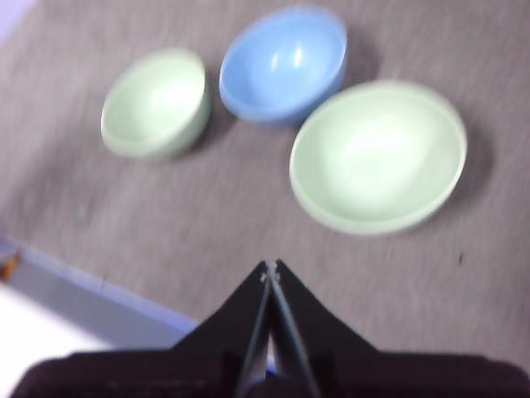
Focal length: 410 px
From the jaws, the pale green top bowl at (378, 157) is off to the right as seen in the photo.
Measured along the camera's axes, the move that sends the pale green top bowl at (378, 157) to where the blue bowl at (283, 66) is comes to 0.09 m to the left, 0.11 m up and 0.09 m forward.
